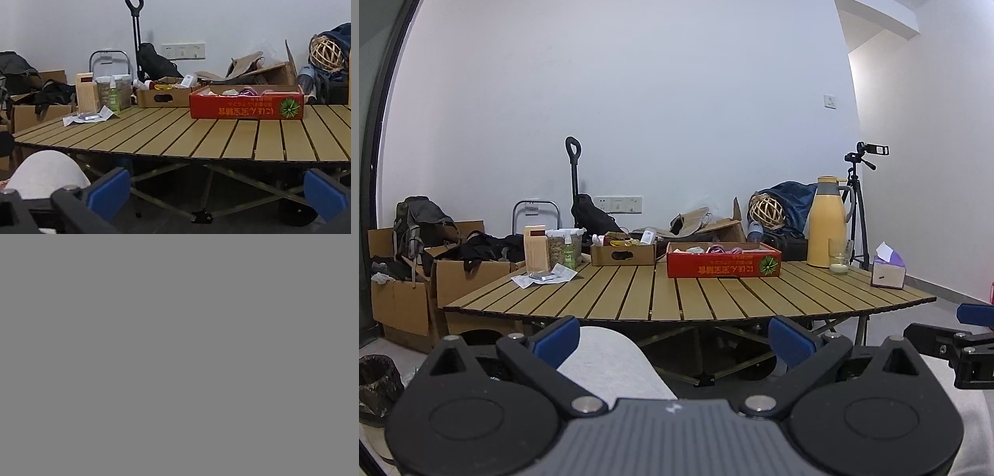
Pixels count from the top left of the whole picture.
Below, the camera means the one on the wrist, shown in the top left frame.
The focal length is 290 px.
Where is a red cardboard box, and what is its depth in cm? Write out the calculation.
Location: (246, 106)
Edges: (189, 102), (304, 102)
Span in the image = 304 − 189 = 115 px
Actual span ≈ 33.2 cm
Depth = focal length × actual span / span in the image = 290 × 33.2 / 115 = 83.7 cm
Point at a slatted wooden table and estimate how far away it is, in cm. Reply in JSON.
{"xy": [255, 137], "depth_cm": 65.5}
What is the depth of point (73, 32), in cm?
173.3
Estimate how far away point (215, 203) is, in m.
0.697
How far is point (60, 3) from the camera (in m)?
1.712
